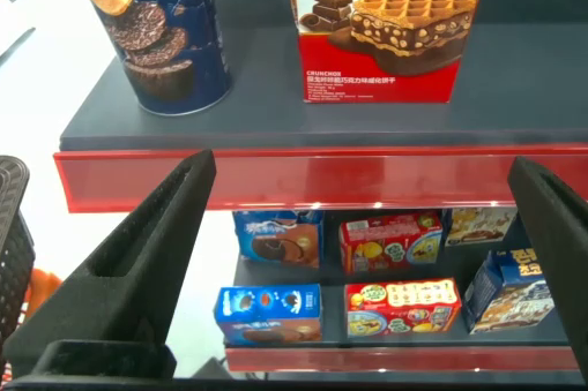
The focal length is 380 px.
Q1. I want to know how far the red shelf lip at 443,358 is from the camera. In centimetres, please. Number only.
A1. 55.1

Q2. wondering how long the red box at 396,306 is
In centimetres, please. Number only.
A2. 15.1

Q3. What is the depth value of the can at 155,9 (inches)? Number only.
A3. 8.0

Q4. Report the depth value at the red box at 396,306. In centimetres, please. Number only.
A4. 49.9

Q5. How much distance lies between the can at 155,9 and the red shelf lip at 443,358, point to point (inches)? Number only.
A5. 21.9

